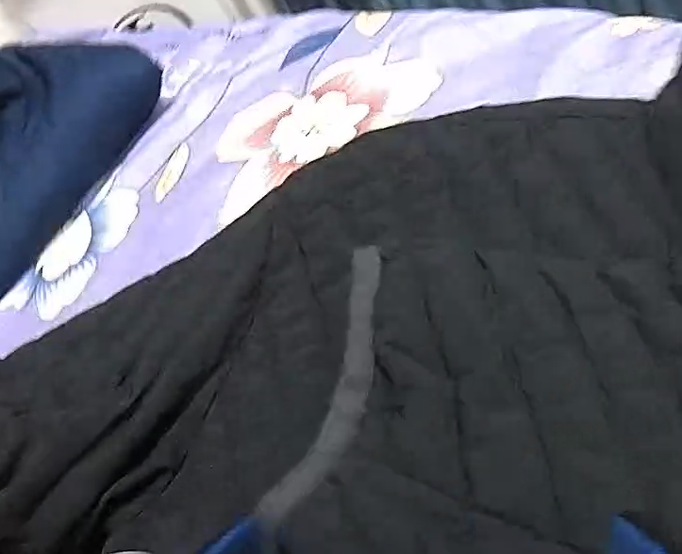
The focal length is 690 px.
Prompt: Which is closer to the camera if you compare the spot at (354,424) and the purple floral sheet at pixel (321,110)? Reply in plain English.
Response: Should be the spot at (354,424).

